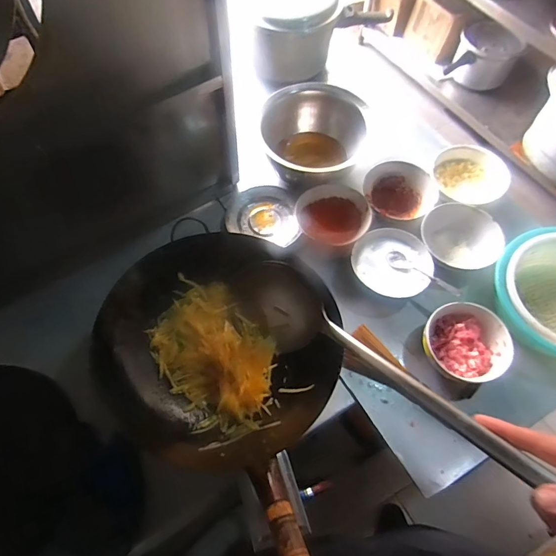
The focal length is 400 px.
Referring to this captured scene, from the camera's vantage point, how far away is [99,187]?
83.0 centimetres

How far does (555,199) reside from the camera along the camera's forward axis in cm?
176.5

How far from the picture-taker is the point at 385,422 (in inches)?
28.44

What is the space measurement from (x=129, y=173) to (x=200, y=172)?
0.555ft

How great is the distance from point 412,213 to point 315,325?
52.7 cm

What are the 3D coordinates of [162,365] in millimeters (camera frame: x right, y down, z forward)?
(-188, 143, 615)

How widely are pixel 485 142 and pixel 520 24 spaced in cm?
44.0

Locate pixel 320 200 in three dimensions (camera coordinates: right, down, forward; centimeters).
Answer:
(9.0, -16.9, 90.8)

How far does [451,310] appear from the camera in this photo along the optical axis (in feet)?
2.566

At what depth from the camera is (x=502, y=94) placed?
1712 mm

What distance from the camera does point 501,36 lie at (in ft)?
5.300

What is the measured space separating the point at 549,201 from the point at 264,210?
143.3 centimetres

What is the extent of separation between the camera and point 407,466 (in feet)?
2.302

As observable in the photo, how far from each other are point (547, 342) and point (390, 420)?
0.305 metres

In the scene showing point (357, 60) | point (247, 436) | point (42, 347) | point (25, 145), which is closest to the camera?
point (247, 436)

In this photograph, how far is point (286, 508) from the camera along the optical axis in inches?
17.10

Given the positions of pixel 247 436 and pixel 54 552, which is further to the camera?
pixel 54 552

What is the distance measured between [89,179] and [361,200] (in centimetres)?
58.0

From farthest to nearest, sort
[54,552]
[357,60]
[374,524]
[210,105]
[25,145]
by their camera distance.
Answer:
[357,60], [374,524], [210,105], [25,145], [54,552]

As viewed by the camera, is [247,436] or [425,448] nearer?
[247,436]

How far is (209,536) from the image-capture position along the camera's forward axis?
1.222 meters

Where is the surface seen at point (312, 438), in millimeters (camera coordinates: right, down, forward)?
(106, 527, 1272)

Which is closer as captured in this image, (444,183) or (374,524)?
(444,183)
